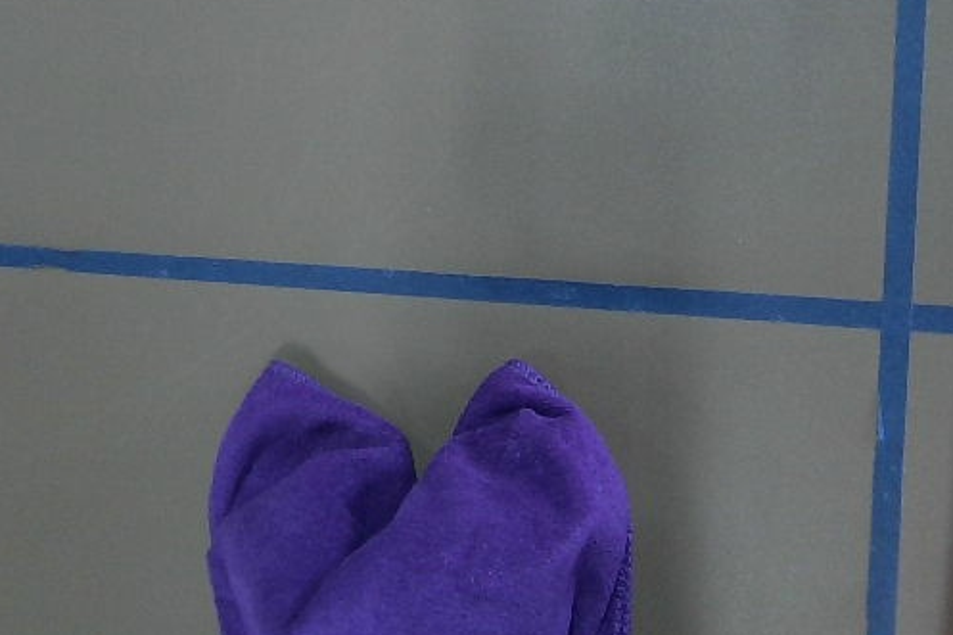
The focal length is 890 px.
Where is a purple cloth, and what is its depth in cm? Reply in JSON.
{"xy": [478, 576], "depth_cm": 28.3}
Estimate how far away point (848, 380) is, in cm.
32.4
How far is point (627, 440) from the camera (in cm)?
33.8
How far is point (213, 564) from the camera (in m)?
0.343
